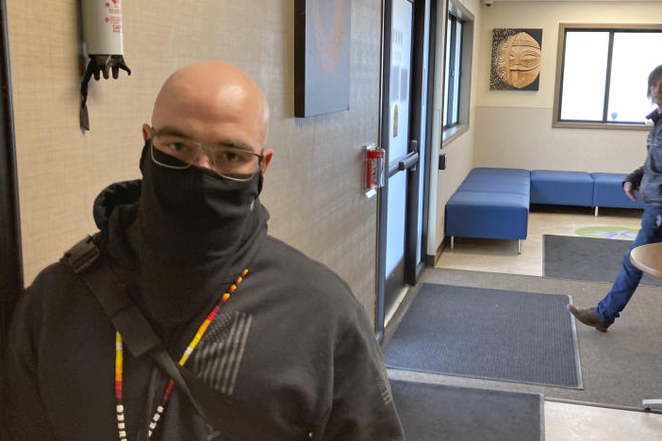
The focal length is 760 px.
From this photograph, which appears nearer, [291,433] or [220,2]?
[291,433]

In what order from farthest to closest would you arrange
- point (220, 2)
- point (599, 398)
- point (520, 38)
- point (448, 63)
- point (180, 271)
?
point (520, 38) → point (448, 63) → point (599, 398) → point (220, 2) → point (180, 271)

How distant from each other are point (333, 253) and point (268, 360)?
188cm

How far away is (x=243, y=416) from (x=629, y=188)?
3.91 meters

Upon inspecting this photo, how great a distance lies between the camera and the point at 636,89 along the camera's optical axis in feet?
28.0

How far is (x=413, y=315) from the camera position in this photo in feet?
15.3

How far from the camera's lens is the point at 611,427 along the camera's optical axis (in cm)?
320

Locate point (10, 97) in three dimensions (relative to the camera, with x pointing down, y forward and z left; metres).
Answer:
(-0.18, 1.13, 0.46)

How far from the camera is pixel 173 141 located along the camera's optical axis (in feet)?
3.54

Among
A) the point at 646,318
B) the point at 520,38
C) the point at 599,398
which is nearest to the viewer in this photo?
the point at 599,398

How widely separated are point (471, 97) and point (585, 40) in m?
1.61

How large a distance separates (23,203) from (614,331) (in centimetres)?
392

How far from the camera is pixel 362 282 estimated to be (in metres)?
3.57

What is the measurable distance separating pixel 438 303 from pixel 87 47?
3.85m

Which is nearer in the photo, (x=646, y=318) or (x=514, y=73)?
(x=646, y=318)

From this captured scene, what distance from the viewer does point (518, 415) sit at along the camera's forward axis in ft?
10.7

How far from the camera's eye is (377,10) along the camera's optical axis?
3.47 m

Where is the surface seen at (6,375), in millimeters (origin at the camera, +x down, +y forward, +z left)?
(232, 1153, 484)

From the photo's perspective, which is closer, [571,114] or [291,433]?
[291,433]

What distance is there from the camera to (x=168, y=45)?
1625 mm

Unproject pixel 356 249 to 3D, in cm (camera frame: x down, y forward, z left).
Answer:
(13, 340, -12)

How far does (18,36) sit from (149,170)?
0.33 meters

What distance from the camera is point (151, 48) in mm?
1560
